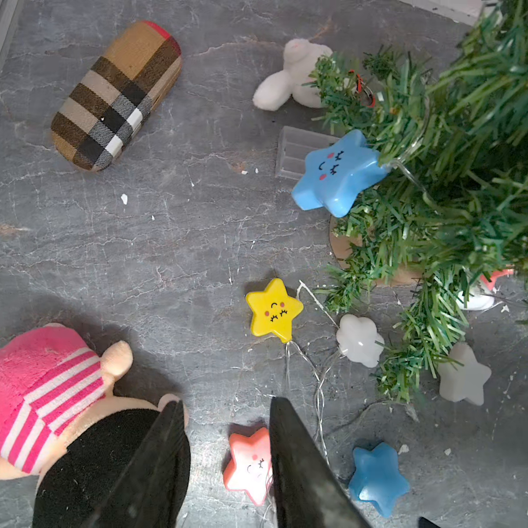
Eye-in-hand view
If the gripper traveled in a straight line from the camera to each object, which trip would be shorter, the light-blue star or the white plush rabbit?
=> the light-blue star
As seen from the camera, a string stretched from the gripper to the light-blue star would run in which direction, left or right?
=> right
